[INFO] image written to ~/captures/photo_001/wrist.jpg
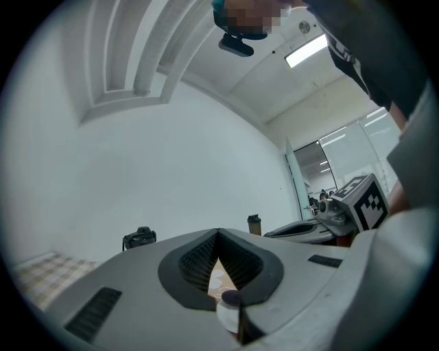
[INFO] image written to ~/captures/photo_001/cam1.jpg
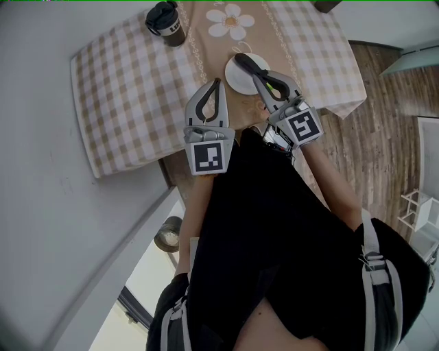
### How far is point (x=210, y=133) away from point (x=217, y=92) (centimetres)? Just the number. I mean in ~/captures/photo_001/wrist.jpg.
115

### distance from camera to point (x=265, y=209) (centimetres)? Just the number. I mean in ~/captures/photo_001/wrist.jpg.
105

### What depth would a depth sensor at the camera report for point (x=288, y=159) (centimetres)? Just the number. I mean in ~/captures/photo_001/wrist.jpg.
202

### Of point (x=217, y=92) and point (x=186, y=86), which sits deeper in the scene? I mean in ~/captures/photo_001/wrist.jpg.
point (x=217, y=92)

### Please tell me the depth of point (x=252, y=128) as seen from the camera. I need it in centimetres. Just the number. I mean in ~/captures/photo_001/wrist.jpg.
153

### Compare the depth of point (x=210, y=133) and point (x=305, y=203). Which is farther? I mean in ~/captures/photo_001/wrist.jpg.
point (x=305, y=203)

